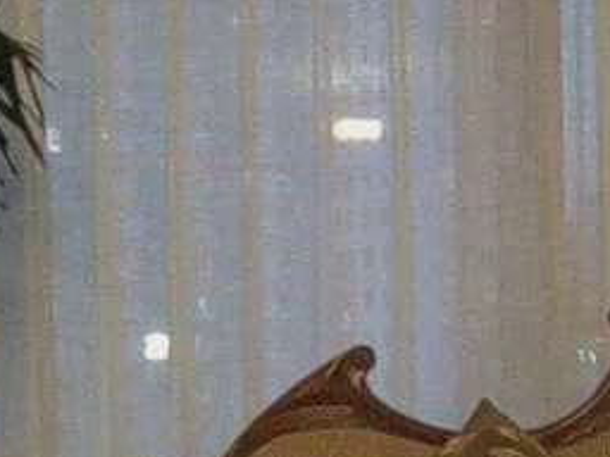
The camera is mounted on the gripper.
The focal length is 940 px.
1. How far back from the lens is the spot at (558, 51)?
Approximately 255.0 centimeters.
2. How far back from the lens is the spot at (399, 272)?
Approximately 253.3 centimeters.
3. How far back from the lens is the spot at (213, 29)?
Approximately 257.7 centimeters.
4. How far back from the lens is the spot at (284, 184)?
Approximately 255.4 centimeters.
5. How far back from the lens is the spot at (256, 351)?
Approximately 253.3 centimeters.
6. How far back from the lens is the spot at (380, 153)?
Approximately 255.1 centimeters.
